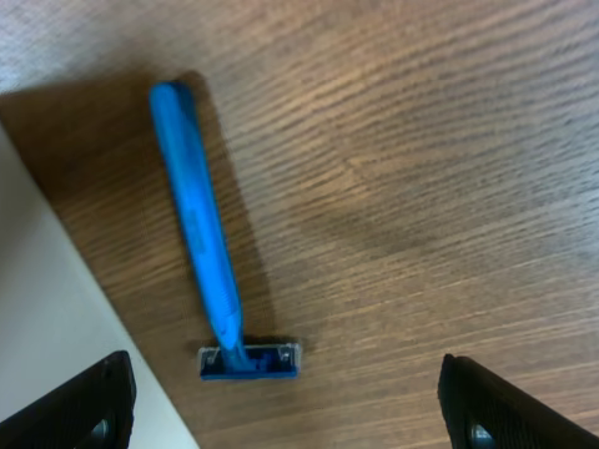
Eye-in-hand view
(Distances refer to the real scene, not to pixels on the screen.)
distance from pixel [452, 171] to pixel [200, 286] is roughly 0.090 m
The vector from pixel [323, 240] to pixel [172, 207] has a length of 0.055 m.
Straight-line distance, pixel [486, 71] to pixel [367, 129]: 0.036 m.
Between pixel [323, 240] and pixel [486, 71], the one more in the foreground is pixel [486, 71].
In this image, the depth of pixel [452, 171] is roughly 0.126 m.
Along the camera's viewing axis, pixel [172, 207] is 0.143 m out.
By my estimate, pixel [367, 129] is 0.123 m from the camera.
